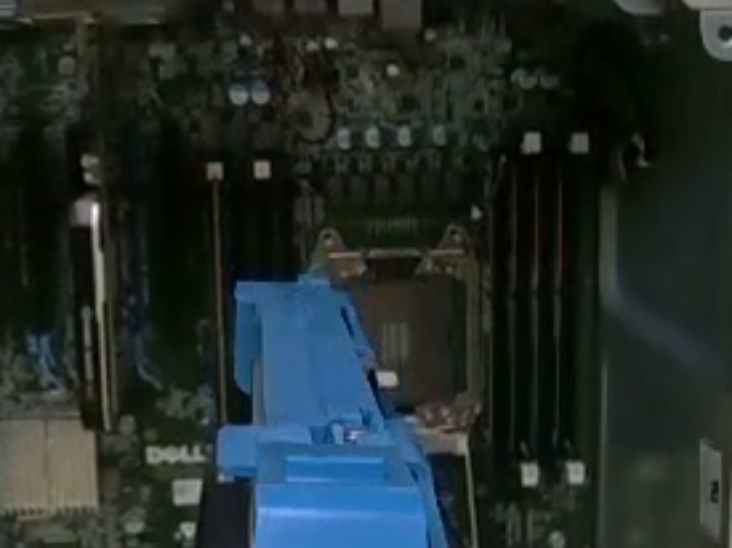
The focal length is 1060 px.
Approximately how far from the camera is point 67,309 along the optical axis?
46.2 centimetres

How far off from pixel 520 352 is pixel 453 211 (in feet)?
0.237

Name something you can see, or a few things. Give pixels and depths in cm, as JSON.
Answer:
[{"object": "blue rail", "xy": [342, 536], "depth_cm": 11.7}]

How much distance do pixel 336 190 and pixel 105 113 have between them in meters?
0.107

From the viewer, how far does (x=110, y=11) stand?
1.200 ft

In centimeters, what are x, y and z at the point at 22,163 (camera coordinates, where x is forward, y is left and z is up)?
(44.7, 15.0, 4.8)

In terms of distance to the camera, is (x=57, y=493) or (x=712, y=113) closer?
(x=712, y=113)

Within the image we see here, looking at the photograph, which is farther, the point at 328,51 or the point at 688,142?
the point at 328,51

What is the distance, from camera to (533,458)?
0.502 m

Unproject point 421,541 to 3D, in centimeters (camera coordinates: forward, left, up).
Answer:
(11.8, -0.6, -2.9)

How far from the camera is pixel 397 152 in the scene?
468mm

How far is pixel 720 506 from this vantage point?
38.7 cm

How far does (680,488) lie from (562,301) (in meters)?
0.102

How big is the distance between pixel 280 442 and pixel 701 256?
0.278 metres

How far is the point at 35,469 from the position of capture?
18.53 inches

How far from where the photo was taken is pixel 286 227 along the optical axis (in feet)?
1.527

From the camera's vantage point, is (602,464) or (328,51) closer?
(328,51)

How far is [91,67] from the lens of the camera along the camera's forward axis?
1.453 ft
